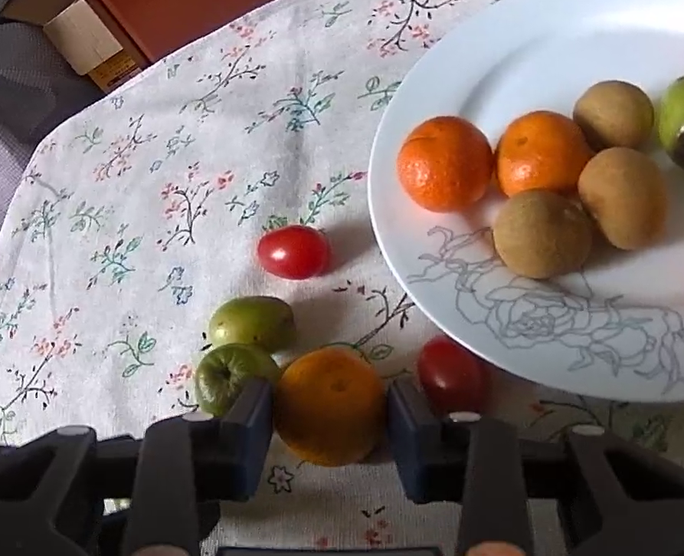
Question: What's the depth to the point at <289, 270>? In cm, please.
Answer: 21.6 cm

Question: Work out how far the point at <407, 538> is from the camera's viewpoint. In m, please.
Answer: 0.150 m

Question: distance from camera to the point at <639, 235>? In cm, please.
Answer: 15.0 cm

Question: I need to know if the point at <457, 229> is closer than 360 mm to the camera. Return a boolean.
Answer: True

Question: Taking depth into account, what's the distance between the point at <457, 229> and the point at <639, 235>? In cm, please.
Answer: 6.3 cm

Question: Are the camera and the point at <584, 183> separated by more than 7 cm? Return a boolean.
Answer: True

